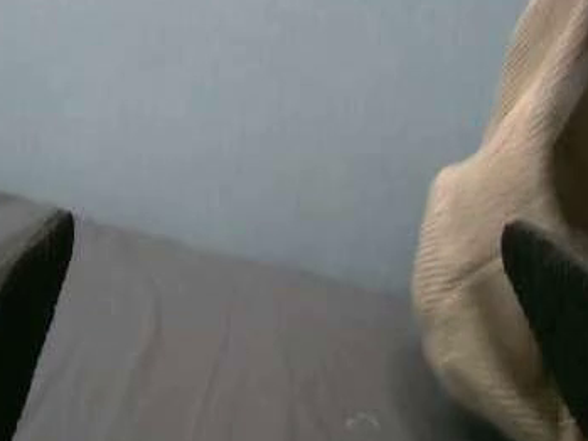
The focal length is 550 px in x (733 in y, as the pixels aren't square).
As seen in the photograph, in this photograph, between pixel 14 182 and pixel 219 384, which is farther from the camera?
pixel 14 182

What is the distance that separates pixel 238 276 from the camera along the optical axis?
64.6 centimetres

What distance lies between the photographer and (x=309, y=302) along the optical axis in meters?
0.63

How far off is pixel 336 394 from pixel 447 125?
13.65 inches

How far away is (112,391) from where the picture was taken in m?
0.45

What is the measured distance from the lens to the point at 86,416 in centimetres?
42.3

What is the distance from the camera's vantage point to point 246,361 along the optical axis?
518 mm

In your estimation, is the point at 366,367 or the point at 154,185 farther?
the point at 154,185

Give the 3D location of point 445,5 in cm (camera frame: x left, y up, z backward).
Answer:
(-18.2, 19.6, -68.8)

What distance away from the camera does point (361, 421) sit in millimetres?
478

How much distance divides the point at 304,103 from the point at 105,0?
279 mm

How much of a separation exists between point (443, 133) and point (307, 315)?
0.27 m

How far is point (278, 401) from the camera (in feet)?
1.57

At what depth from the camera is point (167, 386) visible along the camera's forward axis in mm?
469

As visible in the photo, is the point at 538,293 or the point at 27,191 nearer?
the point at 538,293

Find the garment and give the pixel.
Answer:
[583,101]

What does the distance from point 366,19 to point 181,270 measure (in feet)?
1.07

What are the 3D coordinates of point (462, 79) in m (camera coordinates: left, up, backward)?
(-0.209, 0.132, -0.710)
